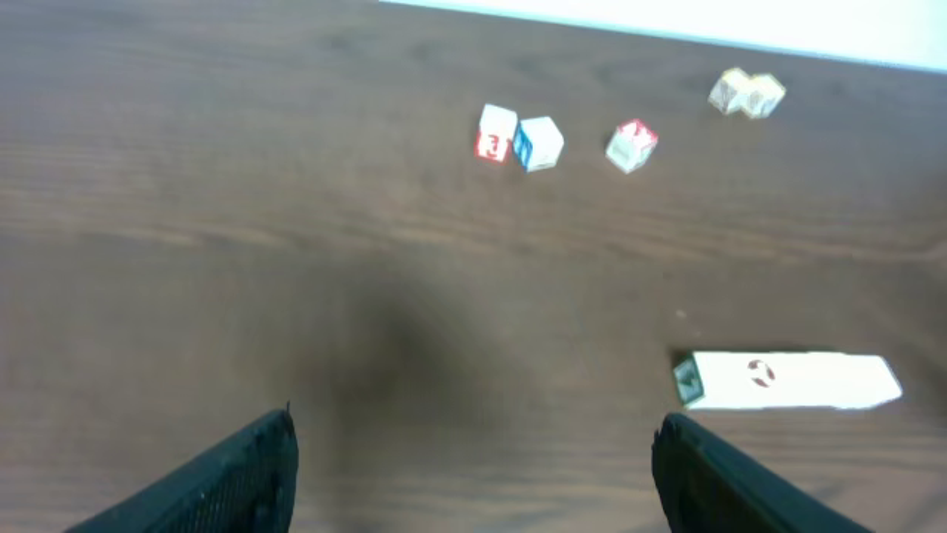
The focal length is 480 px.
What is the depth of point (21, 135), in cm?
35.3
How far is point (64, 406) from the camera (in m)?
0.261
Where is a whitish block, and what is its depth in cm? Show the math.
Location: (728, 379)
Edge pixels: (675, 380), (895, 380)
Apparent size = 895 - 675 = 220 px
Real size ~ 15.4 cm
Depth = focal length * real size / apparent size = 480 * 15.4 / 220 = 33.6 cm
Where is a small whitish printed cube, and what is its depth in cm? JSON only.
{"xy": [734, 83], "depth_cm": 50.8}
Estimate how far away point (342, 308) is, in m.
0.322
